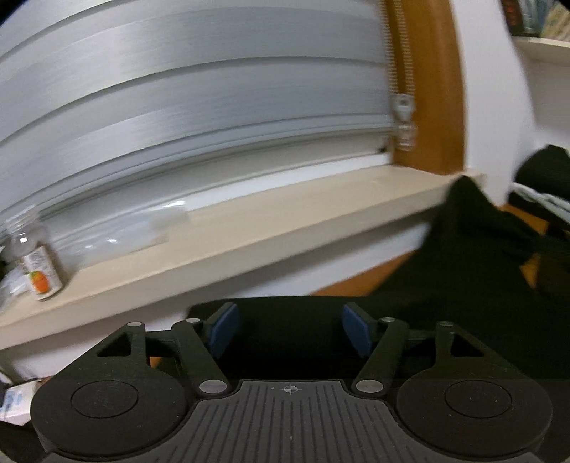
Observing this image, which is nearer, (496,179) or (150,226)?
(150,226)

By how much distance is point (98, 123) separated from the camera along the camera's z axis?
0.664 feet

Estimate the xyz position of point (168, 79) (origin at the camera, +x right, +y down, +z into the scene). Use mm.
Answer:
(-134, -170, 222)

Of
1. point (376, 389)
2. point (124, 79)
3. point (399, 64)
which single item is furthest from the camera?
point (399, 64)

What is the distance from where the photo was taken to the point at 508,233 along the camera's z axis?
13.16 inches

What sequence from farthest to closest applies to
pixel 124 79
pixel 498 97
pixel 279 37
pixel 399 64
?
pixel 498 97 > pixel 399 64 > pixel 279 37 > pixel 124 79

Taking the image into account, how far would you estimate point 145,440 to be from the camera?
0.036 metres

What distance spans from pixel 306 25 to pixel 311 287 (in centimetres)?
33.7

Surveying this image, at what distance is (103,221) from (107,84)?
151 mm

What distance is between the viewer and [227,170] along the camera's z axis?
30.6 centimetres

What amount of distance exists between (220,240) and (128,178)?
5.20 inches

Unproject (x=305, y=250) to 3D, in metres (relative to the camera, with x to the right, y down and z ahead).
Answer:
(0.009, 0.009, 0.247)

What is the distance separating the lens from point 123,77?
0.196m

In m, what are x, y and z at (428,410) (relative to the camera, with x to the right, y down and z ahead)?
(0.030, 0.038, 0.046)

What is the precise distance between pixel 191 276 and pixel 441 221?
0.332 m

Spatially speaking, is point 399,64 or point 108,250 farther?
point 399,64

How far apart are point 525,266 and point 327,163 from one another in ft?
1.183

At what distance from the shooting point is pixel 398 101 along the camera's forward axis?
342 millimetres

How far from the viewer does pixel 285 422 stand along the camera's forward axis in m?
0.045

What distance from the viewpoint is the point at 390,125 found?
14.40 inches

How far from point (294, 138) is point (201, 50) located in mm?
156

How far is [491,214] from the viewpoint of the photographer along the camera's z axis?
34.0 cm
